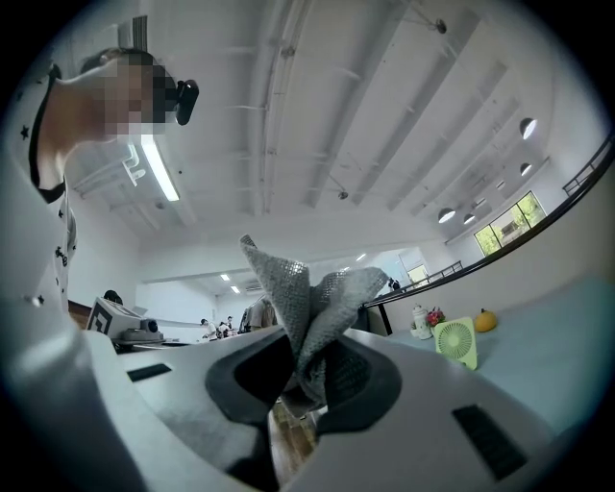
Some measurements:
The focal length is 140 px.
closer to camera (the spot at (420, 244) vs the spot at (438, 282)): spot at (438, 282)
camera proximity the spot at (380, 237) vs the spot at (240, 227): spot at (240, 227)
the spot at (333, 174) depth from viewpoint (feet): 9.7
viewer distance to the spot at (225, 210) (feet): 9.2
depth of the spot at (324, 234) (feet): 11.0
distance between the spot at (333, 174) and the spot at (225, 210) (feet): 8.2
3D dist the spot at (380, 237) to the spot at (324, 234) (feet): 5.6
